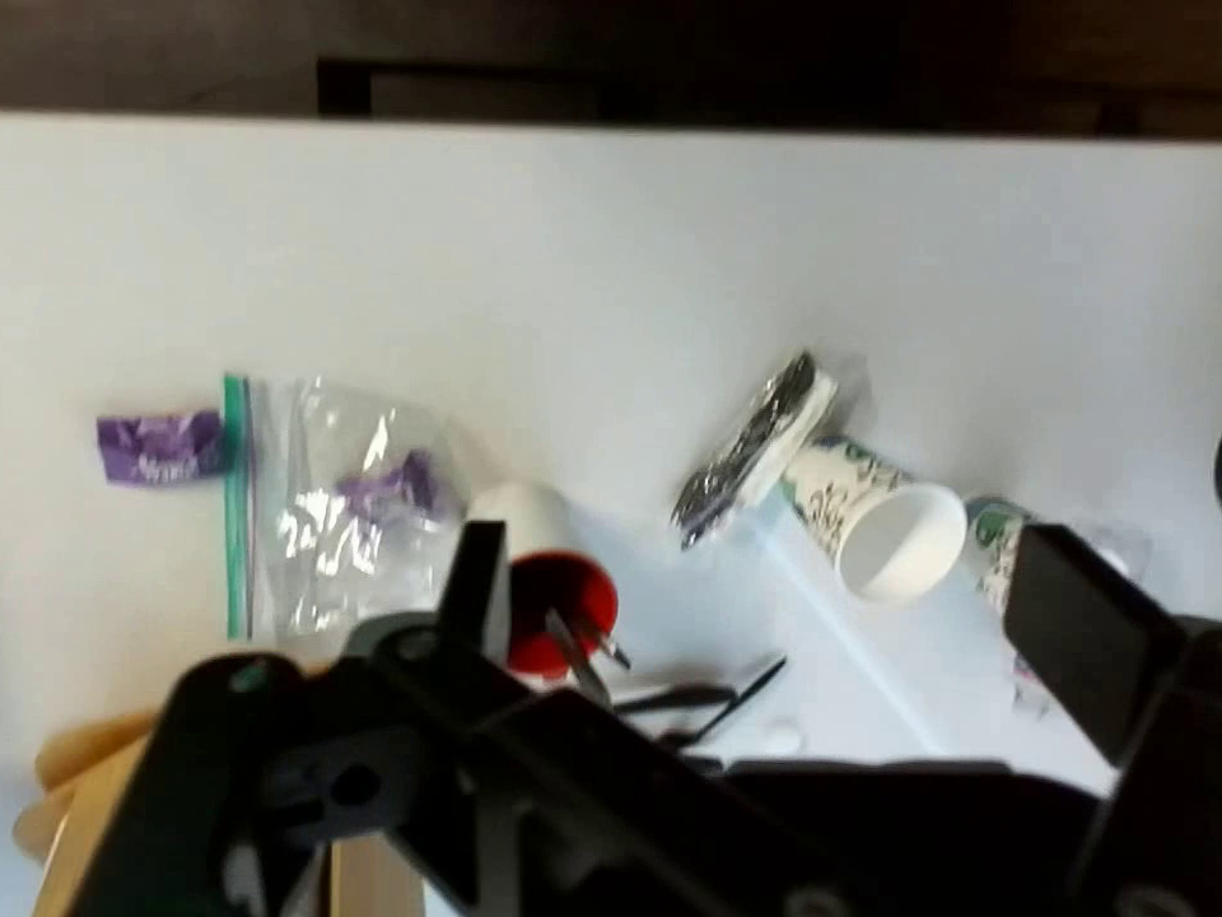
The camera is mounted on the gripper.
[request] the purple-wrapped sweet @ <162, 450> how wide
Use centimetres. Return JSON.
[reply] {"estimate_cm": 4.2}
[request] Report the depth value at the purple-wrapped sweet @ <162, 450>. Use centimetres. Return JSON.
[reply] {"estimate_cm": 54.6}
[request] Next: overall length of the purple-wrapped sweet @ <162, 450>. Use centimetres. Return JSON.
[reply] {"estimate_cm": 6.8}
